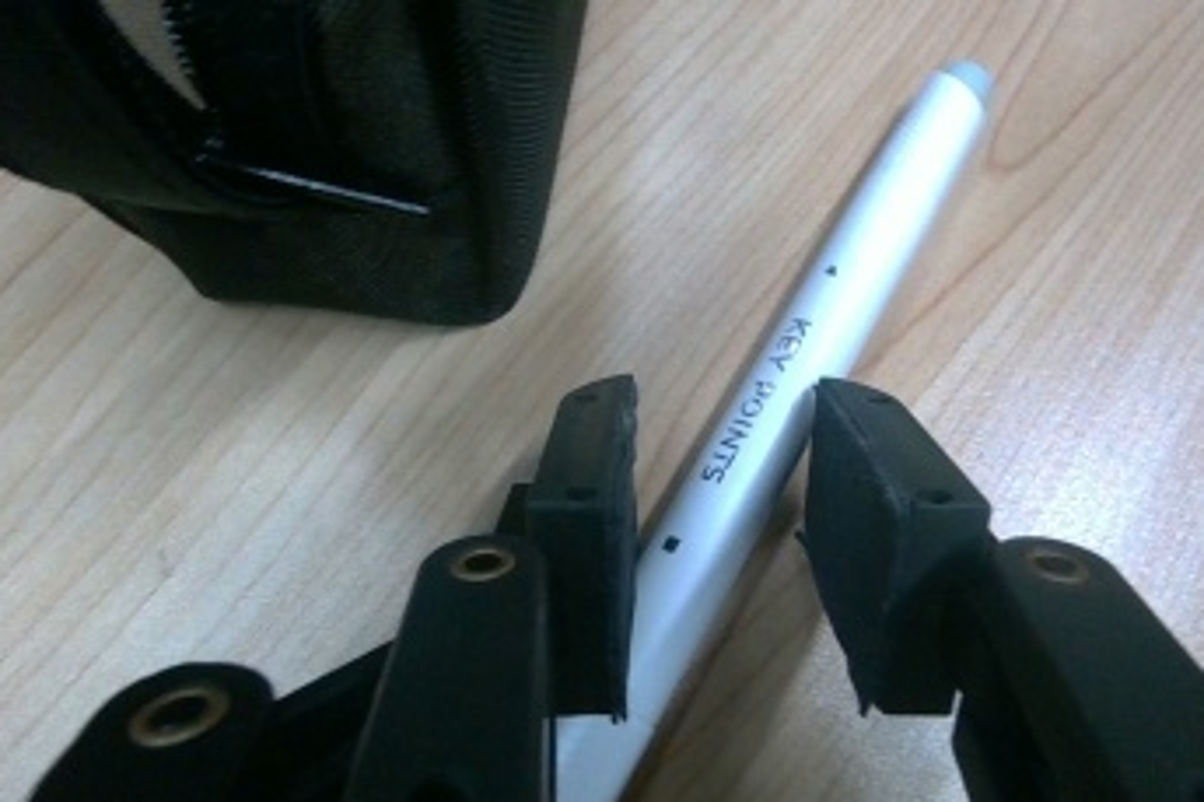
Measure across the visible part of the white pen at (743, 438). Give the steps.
Real size ≈ 1.2 cm
Edge pixels: (713, 422), (793, 465)
Apparent size = √((793 − 713)² + (465 − 422)²) = 91 px
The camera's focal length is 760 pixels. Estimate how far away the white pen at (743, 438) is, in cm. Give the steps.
Depth = focal length × real size ÷ apparent size = 760 × 1.2 ÷ 91 = 10.0 cm
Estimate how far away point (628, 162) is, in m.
0.13
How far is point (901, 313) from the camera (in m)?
0.12
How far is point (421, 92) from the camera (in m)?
0.08
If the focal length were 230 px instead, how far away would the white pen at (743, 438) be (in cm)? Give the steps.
Depth = focal length × real size ÷ apparent size = 230 × 1.2 ÷ 91 = 3.0 cm
